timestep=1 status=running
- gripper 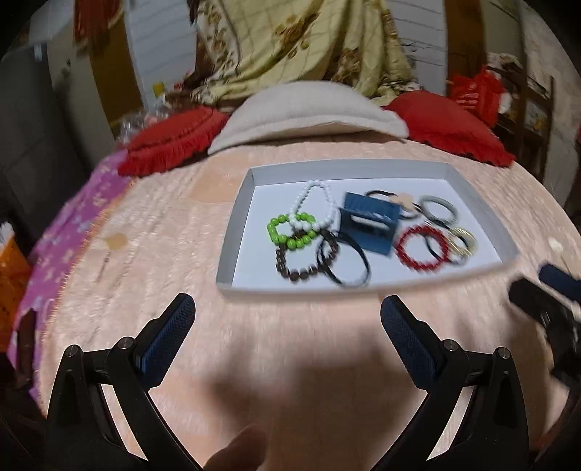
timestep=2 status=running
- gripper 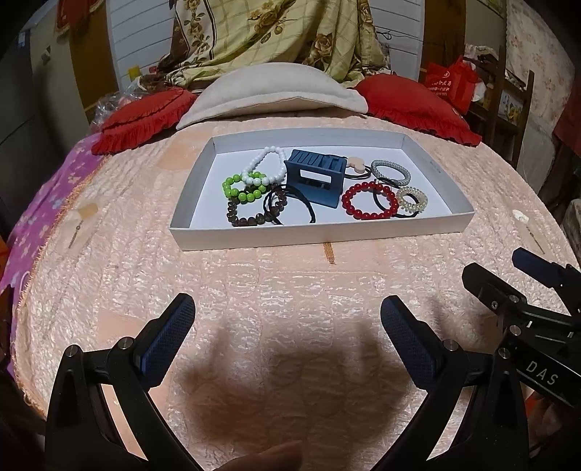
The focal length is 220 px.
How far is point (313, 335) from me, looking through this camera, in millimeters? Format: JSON {"estimate_mm": 155}
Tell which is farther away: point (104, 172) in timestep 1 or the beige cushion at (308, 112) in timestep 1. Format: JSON {"estimate": "point (104, 172) in timestep 1"}
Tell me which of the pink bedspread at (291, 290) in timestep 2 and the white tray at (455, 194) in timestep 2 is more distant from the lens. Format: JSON {"estimate": "white tray"}
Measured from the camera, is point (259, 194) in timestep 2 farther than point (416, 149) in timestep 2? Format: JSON {"estimate": false}
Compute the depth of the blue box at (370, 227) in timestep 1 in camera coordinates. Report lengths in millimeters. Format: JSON {"estimate_mm": 218}
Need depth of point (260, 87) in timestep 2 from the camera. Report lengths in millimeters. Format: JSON {"estimate_mm": 404}
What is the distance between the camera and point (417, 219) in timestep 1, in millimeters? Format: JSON {"estimate_mm": 248}
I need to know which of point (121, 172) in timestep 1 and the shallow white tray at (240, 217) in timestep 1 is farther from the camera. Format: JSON {"estimate": "point (121, 172) in timestep 1"}
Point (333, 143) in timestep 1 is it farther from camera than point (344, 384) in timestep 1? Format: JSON {"estimate": true}
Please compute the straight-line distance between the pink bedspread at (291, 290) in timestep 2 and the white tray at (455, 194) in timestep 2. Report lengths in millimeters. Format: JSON {"estimate_mm": 245}
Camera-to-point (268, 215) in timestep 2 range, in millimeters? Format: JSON {"estimate_mm": 228}
